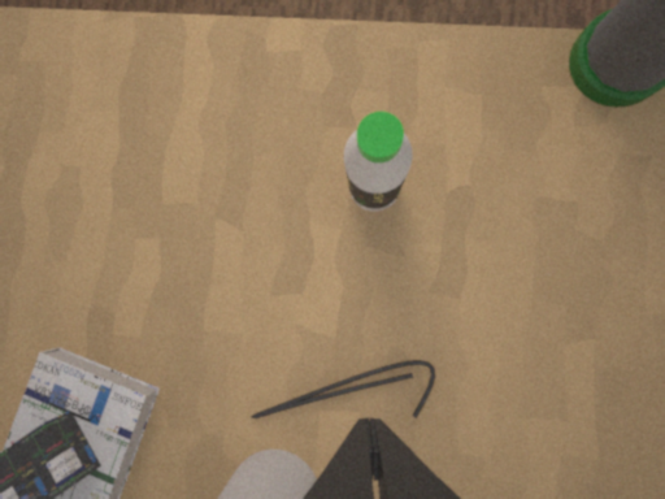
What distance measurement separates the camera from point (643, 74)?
32.2cm

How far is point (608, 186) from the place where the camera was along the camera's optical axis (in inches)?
14.41

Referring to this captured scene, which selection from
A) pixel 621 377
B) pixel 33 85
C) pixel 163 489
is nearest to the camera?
pixel 621 377

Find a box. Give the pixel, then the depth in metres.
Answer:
(47, 460), 0.336 metres

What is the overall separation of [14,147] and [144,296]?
0.224m

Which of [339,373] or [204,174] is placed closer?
[339,373]

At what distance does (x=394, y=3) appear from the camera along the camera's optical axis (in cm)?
122.2

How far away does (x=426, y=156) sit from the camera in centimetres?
38.3

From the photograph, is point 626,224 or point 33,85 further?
point 33,85

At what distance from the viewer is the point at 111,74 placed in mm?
418

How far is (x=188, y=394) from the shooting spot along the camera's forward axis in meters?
0.387

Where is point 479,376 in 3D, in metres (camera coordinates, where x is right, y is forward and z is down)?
(0.140, 0.364, 0.120)

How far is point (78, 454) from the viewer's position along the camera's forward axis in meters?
0.350

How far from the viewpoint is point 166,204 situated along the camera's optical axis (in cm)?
40.2

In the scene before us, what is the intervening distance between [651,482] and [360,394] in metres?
0.270

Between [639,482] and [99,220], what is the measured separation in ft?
1.906

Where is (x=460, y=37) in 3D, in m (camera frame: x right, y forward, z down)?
(0.129, 0.388, -0.214)

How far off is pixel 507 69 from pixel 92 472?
1.836 ft

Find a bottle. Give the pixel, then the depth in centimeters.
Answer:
(377, 165), 26.1 centimeters

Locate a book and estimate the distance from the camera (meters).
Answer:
[96, 411], 0.368 meters
